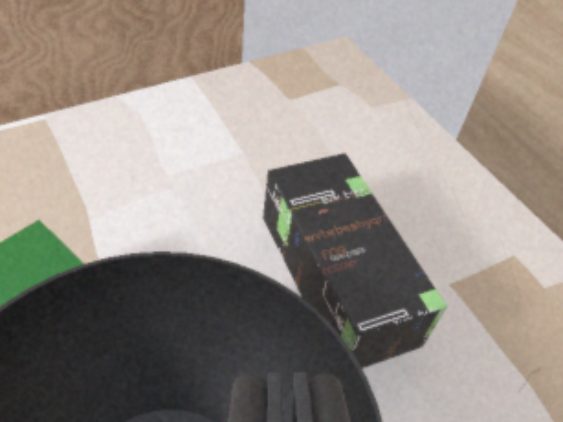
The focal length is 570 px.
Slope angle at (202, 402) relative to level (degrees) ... 48
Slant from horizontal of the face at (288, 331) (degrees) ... 72
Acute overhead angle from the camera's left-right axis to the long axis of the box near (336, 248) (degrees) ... 68
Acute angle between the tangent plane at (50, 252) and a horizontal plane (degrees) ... 0
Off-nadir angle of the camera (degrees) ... 41
